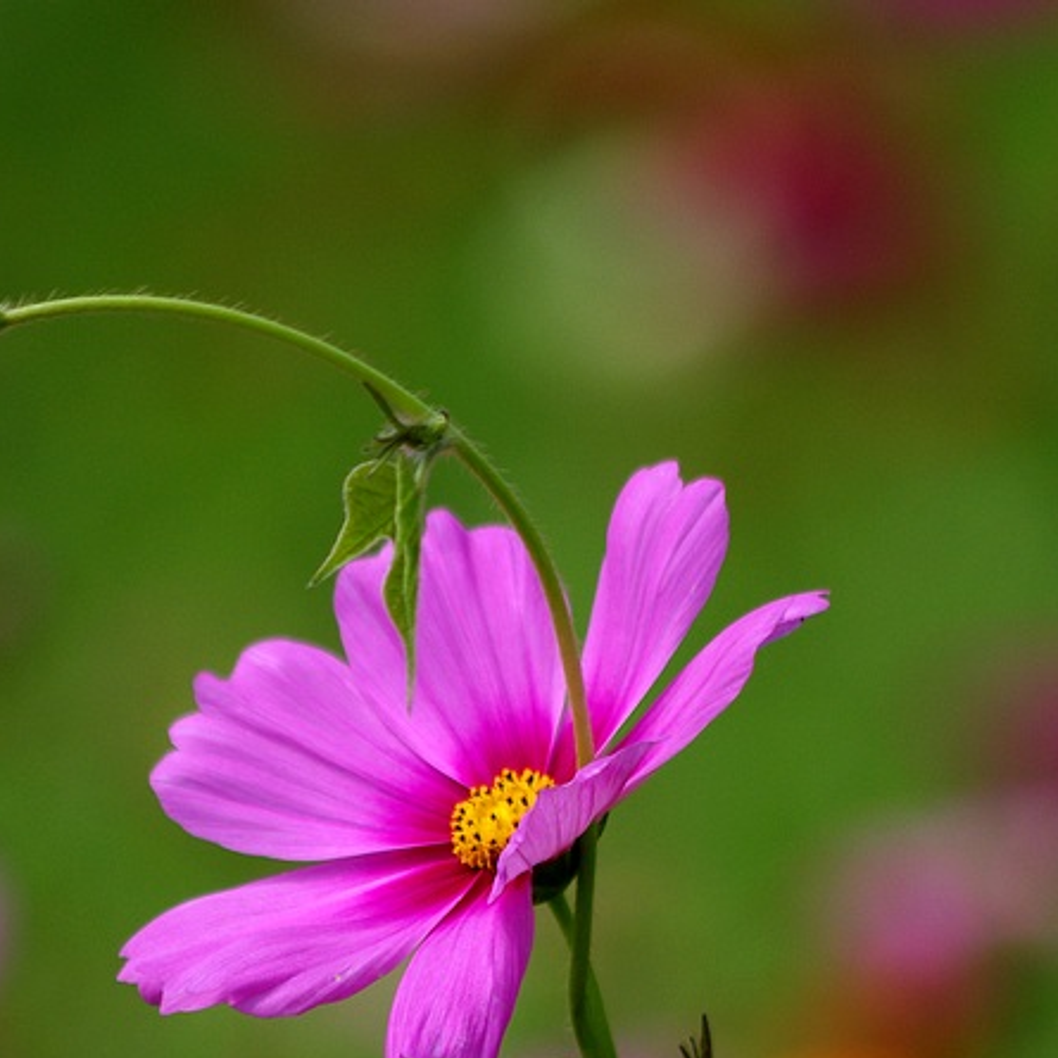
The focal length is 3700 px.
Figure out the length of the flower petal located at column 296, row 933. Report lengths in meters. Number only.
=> 0.033
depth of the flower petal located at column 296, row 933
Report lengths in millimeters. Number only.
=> 335
